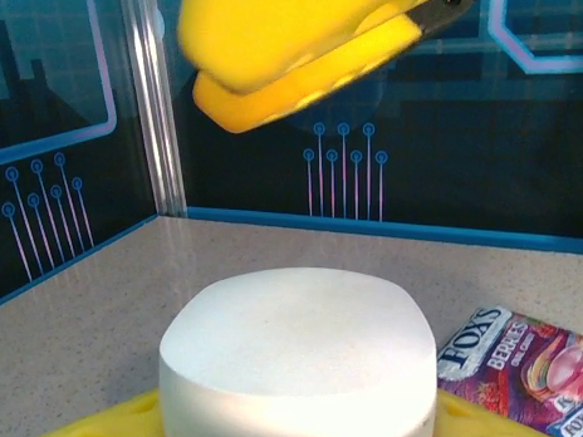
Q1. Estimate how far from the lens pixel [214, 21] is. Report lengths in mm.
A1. 75 mm.

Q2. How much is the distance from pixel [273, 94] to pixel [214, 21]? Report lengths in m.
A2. 0.056 m.

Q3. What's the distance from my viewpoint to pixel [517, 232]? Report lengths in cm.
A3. 65.8 cm.

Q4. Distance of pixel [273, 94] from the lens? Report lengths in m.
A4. 0.131 m.

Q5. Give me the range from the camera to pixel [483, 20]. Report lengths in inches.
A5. 23.3 in.

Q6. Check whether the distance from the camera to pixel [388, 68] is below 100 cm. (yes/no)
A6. Yes.

